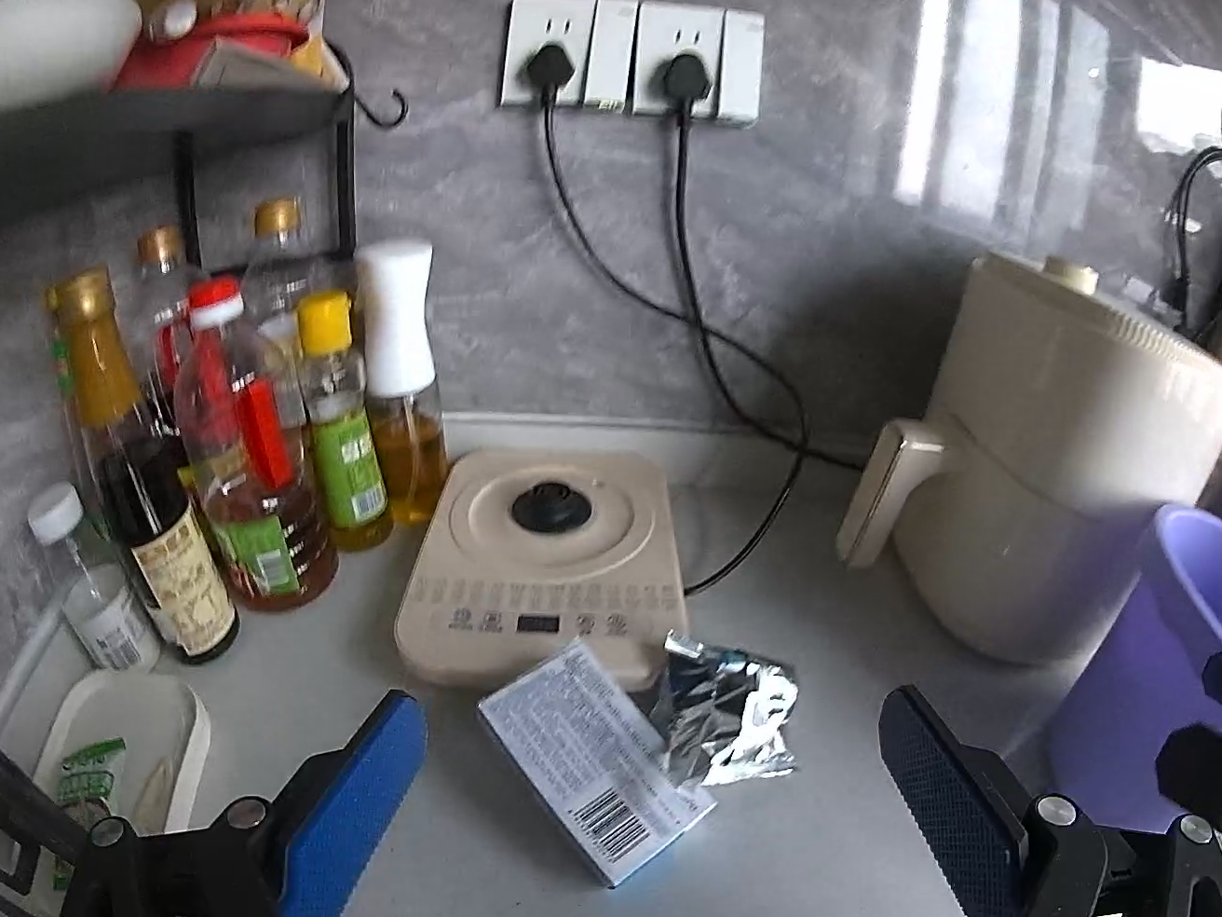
Where along the depth axis is the purple bucket, counting from the camera (cm)? Roughly is fine.
23
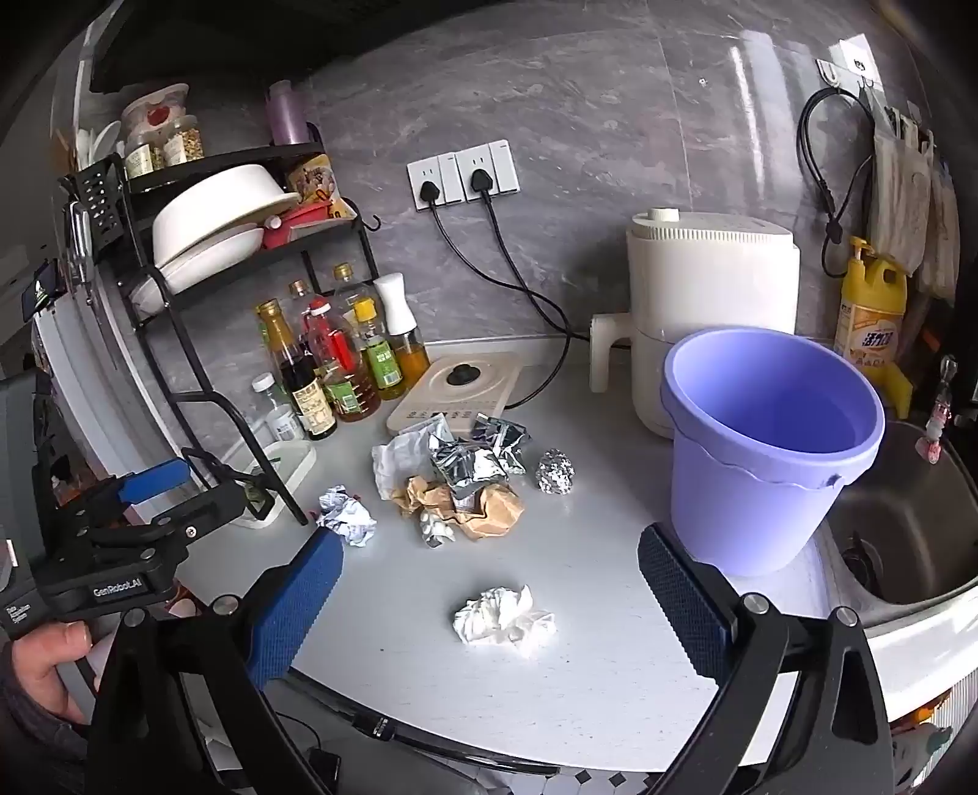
Where along the depth axis is the purple bucket, counting from the camera (cm)? Roughly is fine.
31
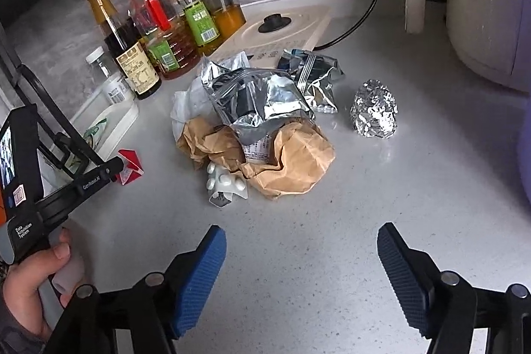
Where along the depth axis is the foil ball, counting from the camera (cm)? Roughly is fine.
20
